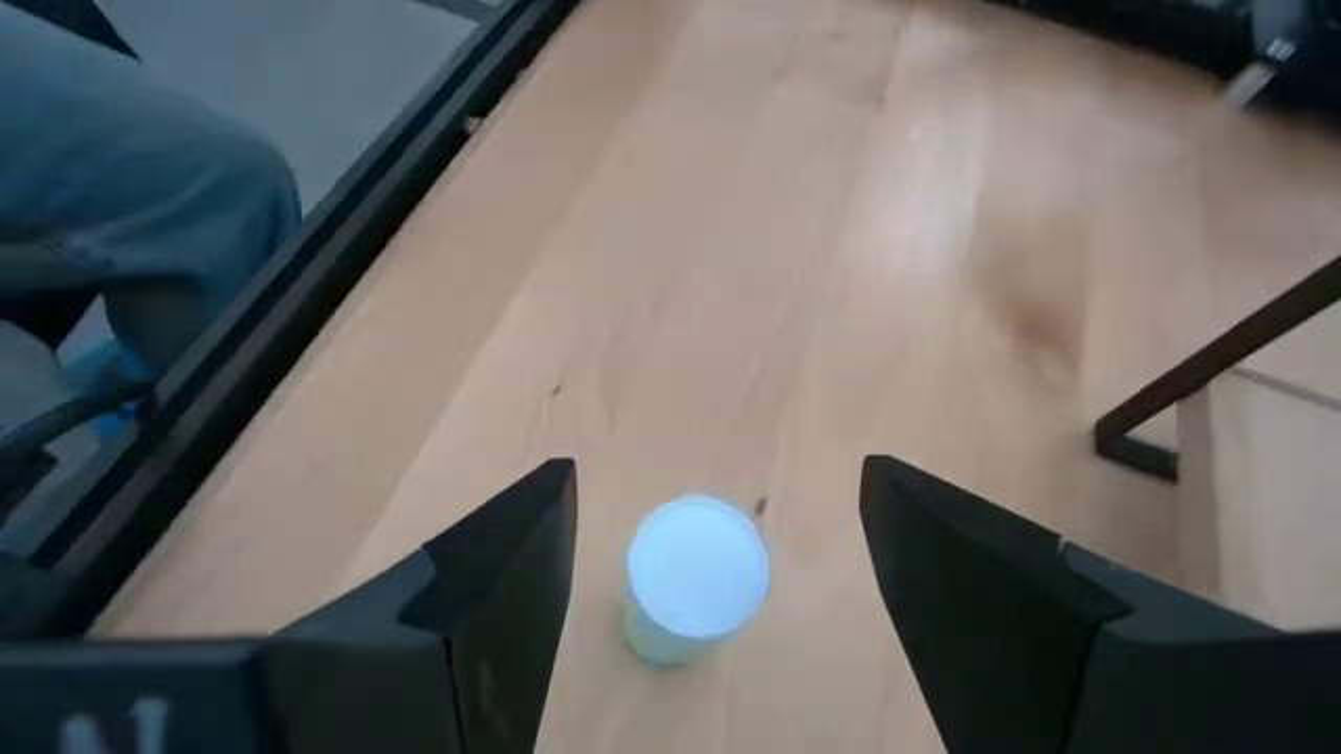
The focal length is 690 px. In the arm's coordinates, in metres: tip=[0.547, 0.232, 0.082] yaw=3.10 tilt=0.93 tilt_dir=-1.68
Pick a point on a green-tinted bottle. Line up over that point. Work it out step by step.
Green-tinted bottle: at (696, 574)
Going straight down, the gripper lands at: (713, 537)
Gap right in the image ≈ -0.004 m
Gap up in the image ≈ -0.007 m
Image right, in the arm's axes = (cos(yaw), sin(yaw)) = (cos(3.10), sin(3.10)) = (-0.999, 0.042)
Image up, in the arm's axes = (-sin(yaw), cos(yaw)) = (-0.042, -0.999)
Move = gap right × image right + gap up × image up = -0.004 × (-0.999, 0.042) + (-0.007) × (-0.042, -0.999) = (0.004, 0.007) m
Goal = tip + move = (0.547, 0.232) + (0.004, 0.007) = (0.551, 0.239) m
Length of the move = √(0.004² + 0.007²) = 0.008 m
Already lined up (within 0.02 m)? 0.008 < 0.02, so yes
